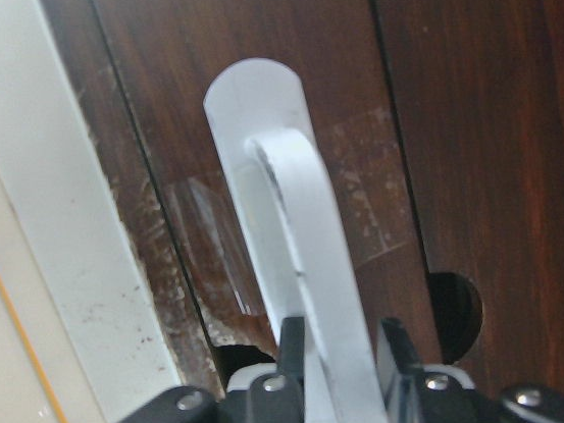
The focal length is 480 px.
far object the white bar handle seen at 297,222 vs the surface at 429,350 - The surface at 429,350
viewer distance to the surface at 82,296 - 165 millimetres
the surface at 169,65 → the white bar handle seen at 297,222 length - 63 millimetres
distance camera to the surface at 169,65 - 151 millimetres
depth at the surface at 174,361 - 170 millimetres
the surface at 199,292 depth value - 166 millimetres
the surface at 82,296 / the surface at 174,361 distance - 39 millimetres
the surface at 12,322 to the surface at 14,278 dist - 16 millimetres
